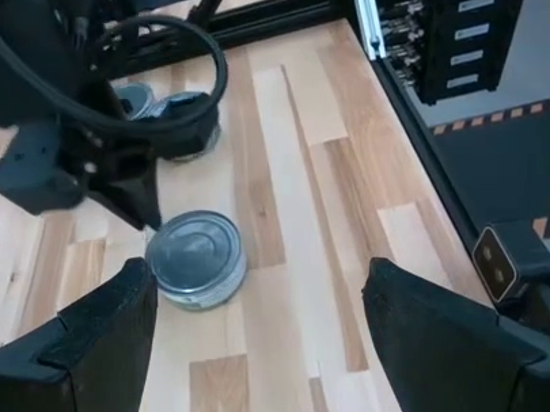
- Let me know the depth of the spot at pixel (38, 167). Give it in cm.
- It's about 24.8 cm away.
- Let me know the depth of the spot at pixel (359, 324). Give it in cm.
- It's about 35.2 cm away.
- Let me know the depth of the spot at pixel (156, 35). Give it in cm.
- It's about 65.4 cm away.
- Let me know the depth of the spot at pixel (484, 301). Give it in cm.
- It's about 35.2 cm away.
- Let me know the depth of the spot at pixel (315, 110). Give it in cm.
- It's about 52.0 cm away.
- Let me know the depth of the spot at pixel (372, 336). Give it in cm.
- It's about 10.1 cm away.
